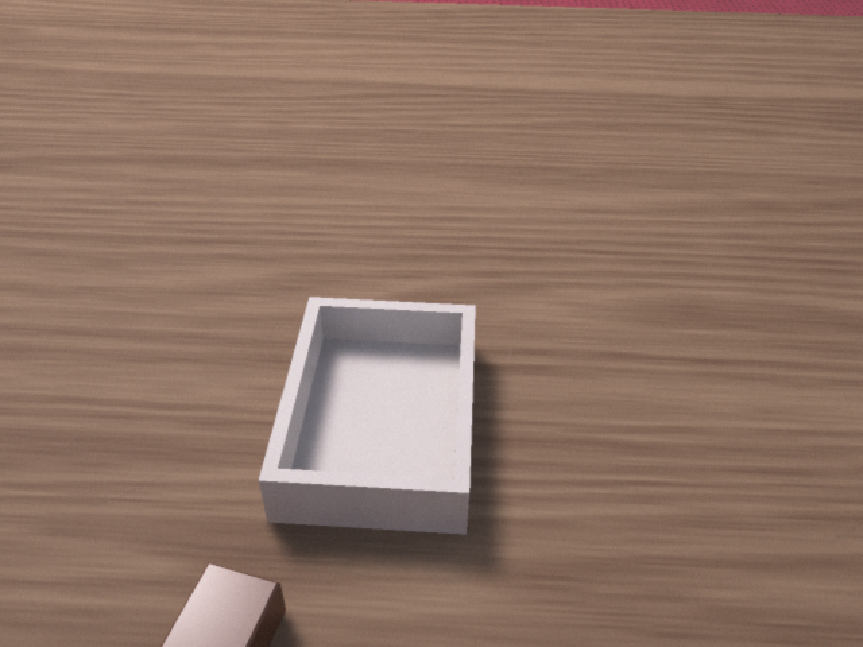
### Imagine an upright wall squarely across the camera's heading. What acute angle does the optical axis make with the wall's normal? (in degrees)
42

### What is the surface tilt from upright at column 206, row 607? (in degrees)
90

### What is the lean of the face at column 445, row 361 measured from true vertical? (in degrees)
90

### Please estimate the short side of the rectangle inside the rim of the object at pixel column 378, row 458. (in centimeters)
5

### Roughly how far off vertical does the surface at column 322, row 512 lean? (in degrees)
0

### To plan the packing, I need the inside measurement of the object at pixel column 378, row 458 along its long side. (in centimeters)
7

